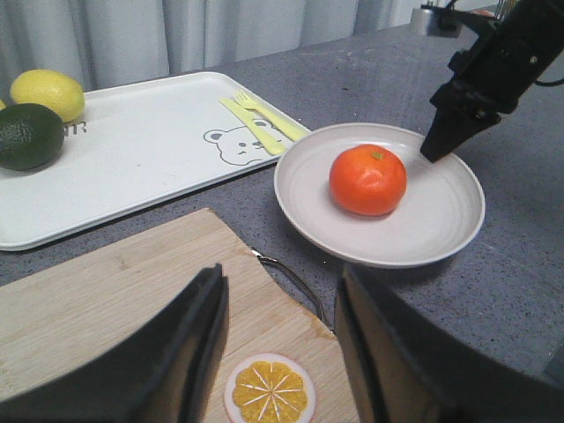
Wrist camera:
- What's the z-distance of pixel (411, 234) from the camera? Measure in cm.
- Approximately 40.1 cm.
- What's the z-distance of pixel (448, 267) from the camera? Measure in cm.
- Approximately 40.7 cm.
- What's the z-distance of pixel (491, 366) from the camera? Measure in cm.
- Approximately 6.9 cm.
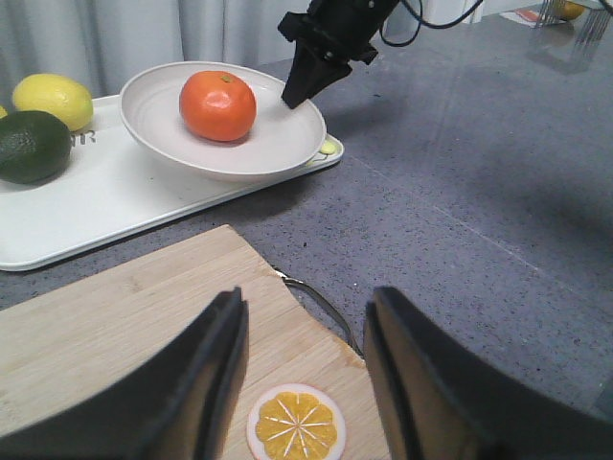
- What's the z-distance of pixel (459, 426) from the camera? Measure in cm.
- Approximately 6.7 cm.
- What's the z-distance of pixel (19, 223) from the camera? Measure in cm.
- Approximately 41.9 cm.
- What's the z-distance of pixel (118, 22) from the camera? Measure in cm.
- Approximately 63.2 cm.
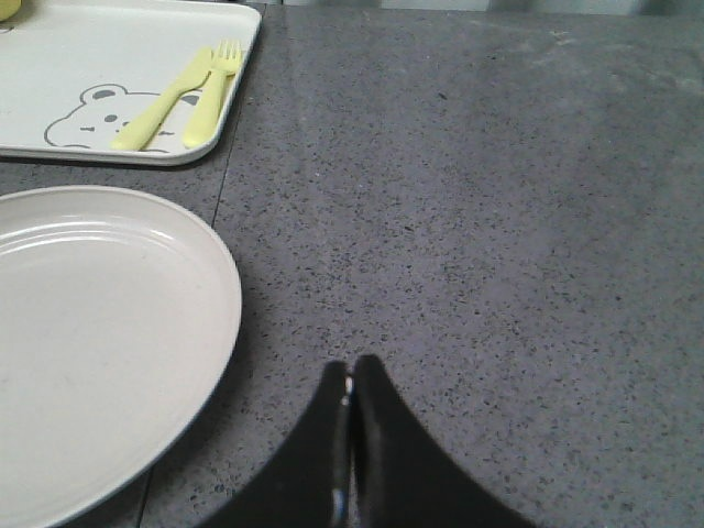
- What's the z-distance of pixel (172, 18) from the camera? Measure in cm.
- Approximately 54.9 cm.
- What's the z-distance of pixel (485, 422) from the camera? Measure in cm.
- Approximately 25.2 cm.
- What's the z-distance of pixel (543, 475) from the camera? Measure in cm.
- Approximately 23.5 cm.
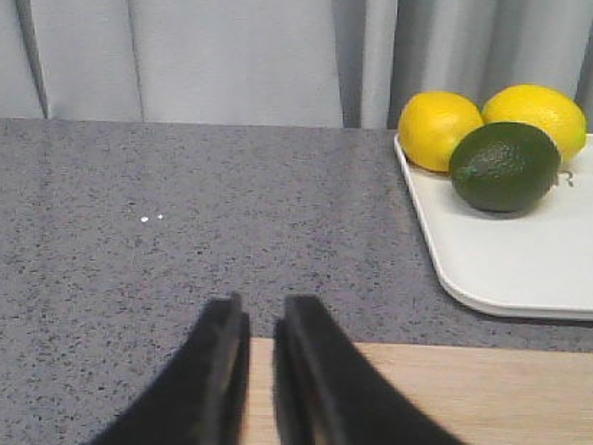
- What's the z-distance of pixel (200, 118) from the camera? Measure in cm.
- Approximately 66.2 cm.
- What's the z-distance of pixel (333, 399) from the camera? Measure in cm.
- Approximately 8.5 cm.
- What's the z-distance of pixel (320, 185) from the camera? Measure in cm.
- Approximately 56.6 cm.
